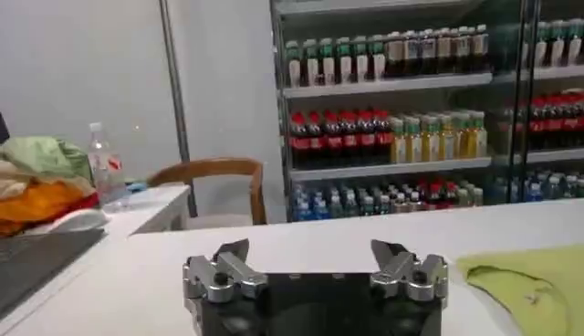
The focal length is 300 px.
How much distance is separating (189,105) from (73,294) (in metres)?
1.563

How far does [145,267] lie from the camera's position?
475 millimetres

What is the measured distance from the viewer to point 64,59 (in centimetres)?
177.7

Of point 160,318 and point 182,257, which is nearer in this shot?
point 160,318

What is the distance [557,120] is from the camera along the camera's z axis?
131.7 cm

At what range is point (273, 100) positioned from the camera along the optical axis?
71.13 inches

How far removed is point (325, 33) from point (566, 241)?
1338mm

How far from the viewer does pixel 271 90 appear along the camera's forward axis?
5.898 ft

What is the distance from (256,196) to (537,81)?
1.563m

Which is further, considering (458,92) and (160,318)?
(458,92)

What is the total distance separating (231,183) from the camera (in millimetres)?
1942

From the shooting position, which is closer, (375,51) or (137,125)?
(375,51)

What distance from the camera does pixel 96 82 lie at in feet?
5.919

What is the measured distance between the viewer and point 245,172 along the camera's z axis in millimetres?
1574

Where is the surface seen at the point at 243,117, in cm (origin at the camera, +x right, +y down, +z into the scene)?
(-30.3, -33.1, 183.8)

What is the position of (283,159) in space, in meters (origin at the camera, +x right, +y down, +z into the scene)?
(-0.039, -0.050, 1.217)

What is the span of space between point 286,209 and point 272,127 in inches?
28.51

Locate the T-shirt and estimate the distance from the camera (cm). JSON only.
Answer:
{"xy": [529, 278], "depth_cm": 37.1}
